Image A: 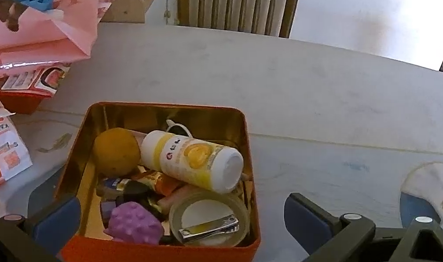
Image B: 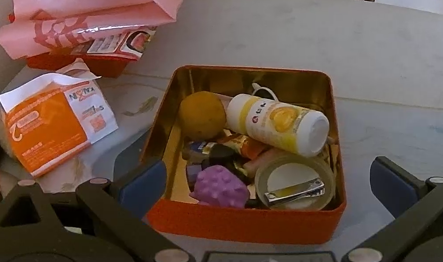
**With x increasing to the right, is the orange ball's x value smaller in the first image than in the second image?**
Yes.

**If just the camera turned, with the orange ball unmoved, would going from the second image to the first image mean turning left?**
No.

